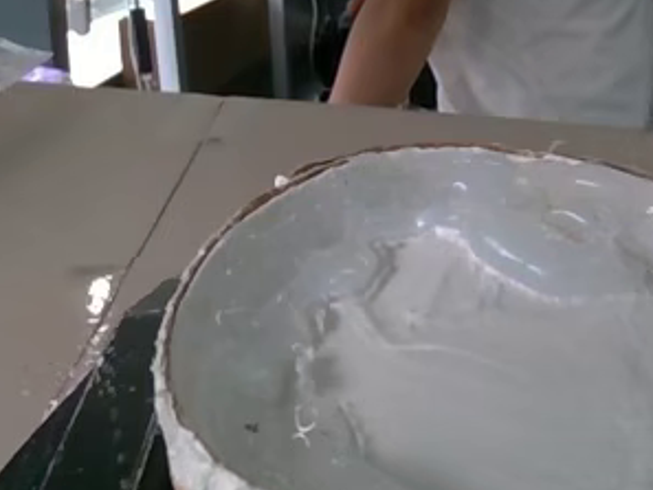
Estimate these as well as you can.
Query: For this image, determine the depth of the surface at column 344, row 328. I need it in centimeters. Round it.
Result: approximately 7 centimeters
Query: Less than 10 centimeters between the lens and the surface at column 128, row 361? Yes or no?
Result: yes
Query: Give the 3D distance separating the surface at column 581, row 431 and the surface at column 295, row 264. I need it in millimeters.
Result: approximately 27 millimeters
